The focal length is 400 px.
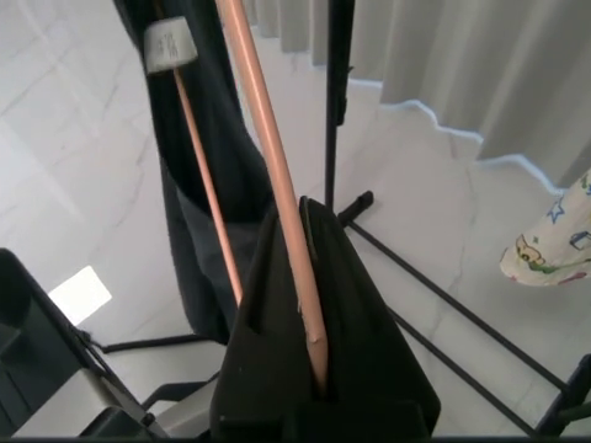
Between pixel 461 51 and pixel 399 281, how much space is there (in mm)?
733

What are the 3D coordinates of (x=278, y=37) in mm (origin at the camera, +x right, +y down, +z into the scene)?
(-76, -812, 1741)

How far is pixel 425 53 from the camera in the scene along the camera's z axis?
1.383 m

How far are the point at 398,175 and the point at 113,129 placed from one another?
1.094 m

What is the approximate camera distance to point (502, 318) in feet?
3.596

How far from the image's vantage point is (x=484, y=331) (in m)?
1.073

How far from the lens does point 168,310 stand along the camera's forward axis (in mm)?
1114

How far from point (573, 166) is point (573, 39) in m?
0.366

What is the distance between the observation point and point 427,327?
1.087 meters

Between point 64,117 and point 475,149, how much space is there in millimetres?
1597

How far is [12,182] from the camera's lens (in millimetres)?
1396

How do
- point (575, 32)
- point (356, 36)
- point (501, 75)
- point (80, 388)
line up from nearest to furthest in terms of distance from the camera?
point (80, 388) < point (575, 32) < point (501, 75) < point (356, 36)

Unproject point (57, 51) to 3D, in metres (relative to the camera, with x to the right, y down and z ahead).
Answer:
(-1.160, -0.832, 1.830)

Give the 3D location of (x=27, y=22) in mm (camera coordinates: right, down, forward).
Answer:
(-1434, -1068, 1996)

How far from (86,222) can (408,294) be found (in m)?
1.050

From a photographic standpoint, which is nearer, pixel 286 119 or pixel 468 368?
pixel 468 368

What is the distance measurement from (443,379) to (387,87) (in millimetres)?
1014

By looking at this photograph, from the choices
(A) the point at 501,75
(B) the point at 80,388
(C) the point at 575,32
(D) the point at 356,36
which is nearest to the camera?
(B) the point at 80,388

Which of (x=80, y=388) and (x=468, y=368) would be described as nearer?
(x=80, y=388)

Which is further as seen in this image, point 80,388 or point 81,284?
point 81,284

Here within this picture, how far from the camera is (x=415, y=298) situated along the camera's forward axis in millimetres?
1132

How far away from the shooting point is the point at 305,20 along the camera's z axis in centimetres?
160.6

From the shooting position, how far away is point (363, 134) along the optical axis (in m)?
1.481
